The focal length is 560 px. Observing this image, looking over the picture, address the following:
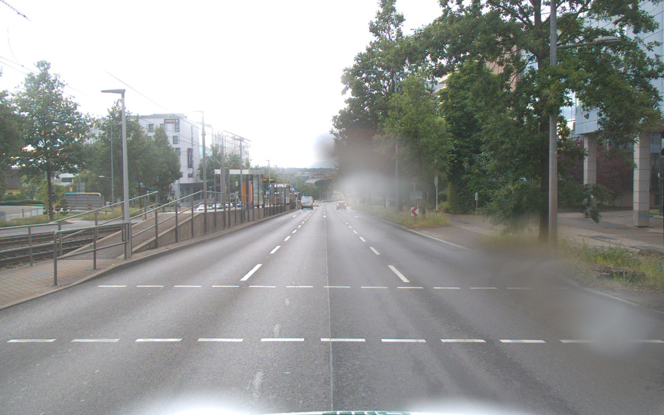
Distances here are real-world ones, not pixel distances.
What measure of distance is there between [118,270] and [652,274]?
38.0 ft

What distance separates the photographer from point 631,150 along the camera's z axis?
46.1 ft

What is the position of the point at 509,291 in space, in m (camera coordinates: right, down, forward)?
(3.10, 1.50, 10.06)

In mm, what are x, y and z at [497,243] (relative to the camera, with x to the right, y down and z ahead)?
(5598, 1309, 19527)

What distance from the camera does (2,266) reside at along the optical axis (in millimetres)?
14422

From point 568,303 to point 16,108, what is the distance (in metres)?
44.0

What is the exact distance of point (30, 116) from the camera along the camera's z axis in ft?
164

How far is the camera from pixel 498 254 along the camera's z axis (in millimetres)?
16217

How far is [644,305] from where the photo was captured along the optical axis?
28.4ft

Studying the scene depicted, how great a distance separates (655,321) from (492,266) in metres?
6.47

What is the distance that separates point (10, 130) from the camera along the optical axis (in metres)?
40.6

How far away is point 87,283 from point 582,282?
963 cm

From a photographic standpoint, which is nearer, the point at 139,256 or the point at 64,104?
the point at 139,256

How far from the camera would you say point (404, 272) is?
12783mm

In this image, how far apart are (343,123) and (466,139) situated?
11.4 meters

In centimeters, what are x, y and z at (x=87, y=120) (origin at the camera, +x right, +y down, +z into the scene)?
(-2432, -773, 5438)

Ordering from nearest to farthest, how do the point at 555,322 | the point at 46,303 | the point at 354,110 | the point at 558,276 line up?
1. the point at 555,322
2. the point at 46,303
3. the point at 558,276
4. the point at 354,110

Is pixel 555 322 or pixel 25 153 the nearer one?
pixel 555 322

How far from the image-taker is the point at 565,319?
768 cm

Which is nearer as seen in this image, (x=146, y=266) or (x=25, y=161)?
(x=146, y=266)

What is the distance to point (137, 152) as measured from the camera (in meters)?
71.9

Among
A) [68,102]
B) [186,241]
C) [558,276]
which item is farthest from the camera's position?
[68,102]

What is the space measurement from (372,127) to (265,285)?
34619 millimetres
